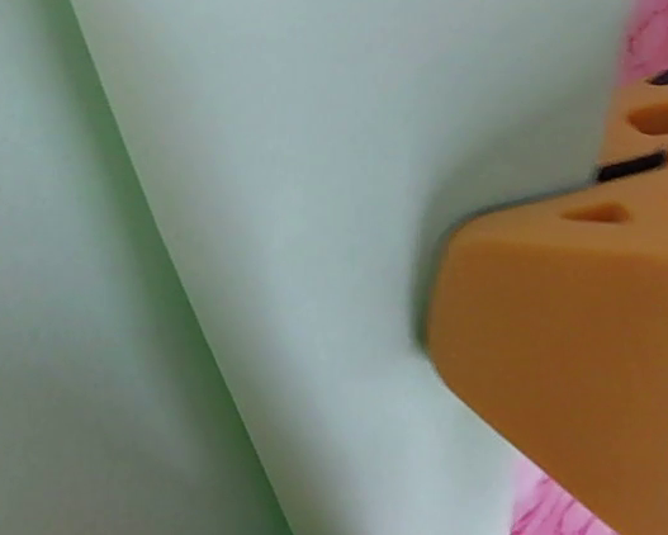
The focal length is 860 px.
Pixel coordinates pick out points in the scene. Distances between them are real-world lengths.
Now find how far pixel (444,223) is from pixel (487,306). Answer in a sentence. The vector from pixel (487,306) to pixel (444,223) has a length of 1 cm.
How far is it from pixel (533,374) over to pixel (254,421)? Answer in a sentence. Going straight from pixel (533,374) to pixel (254,421) covers 3 cm.
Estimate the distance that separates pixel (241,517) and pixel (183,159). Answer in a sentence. The segment joining pixel (241,517) and pixel (183,159) has a length of 4 cm.
